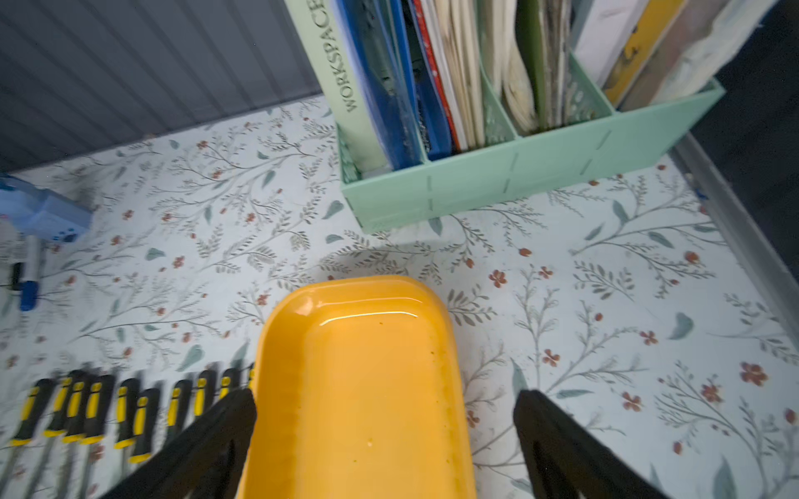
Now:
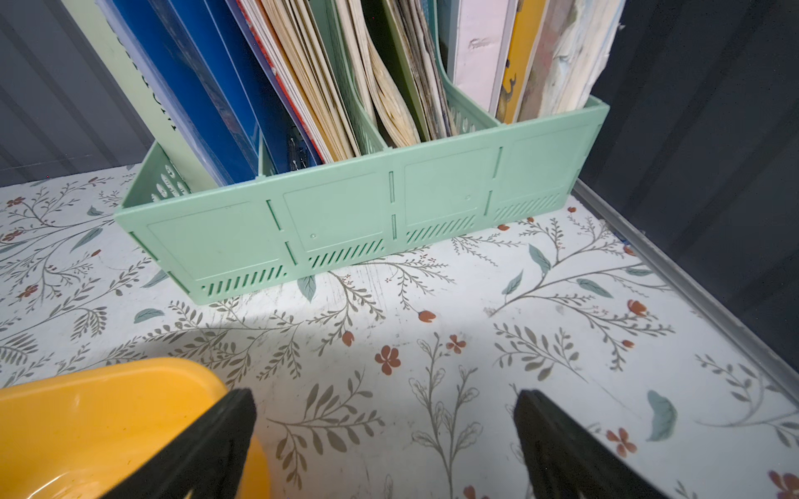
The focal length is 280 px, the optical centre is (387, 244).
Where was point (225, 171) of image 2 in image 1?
[394, 153]
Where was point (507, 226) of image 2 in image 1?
[597, 182]
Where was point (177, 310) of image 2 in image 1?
[351, 236]
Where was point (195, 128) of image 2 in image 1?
[383, 126]
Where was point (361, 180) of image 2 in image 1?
[493, 160]
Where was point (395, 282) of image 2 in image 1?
[501, 225]
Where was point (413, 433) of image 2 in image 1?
[515, 320]
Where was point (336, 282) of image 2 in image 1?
[456, 223]
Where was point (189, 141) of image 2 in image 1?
[378, 135]
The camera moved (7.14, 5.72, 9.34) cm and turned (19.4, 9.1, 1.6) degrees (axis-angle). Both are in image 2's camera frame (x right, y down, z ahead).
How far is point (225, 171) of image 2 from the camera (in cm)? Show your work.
Match in image 1: (394, 153)
Lens distortion: small
Corrected for the turn = (394, 153) rotated by (-19.4, -9.1, -1.6) degrees = (348, 251)
Disparity in x = 348 - 225 = 123 px
Pixels from centre = 348 - 387 = -39 px
Depth = (focal length × move right - pixels from centre × move ahead) / disparity = (280 × 7.14 - (-39) × 9.34) / 123 = (1999.2 - (-364.26)) / 123 = 2363.46 / 123 = 19.2 cm
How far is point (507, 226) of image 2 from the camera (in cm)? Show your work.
Match in image 1: (597, 182)
Lens distortion: small
Corrected for the turn = (597, 182) rotated by (-19.4, -9.1, -1.6) degrees = (531, 275)
Disparity in y = 275 - 226 = 49 px
Pixels from centre = 275 - 244 = 31 px
Depth = (focal length × move down - pixels from centre × move ahead) / disparity = (280 × 5.72 - 31 × 9.34) / 49 = (1601.6 - 289.54) / 49 = 1312.06 / 49 = 26.8 cm
